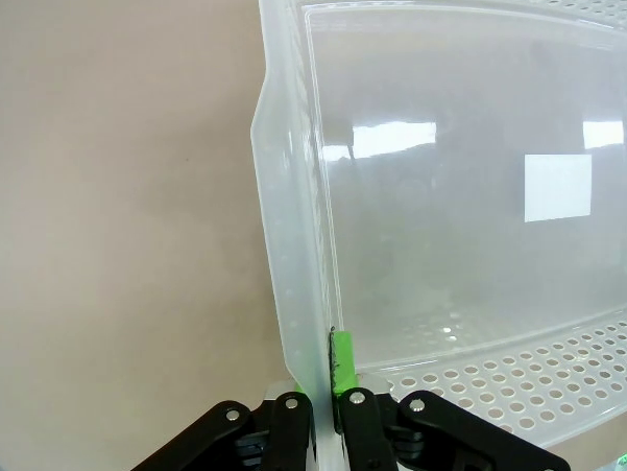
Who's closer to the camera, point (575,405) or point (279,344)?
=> point (575,405)
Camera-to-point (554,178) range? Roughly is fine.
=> 18 centimetres
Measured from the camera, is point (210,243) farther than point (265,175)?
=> yes
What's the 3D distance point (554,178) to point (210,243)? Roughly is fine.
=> 20 centimetres
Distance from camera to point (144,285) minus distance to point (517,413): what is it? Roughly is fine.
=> 6 centimetres
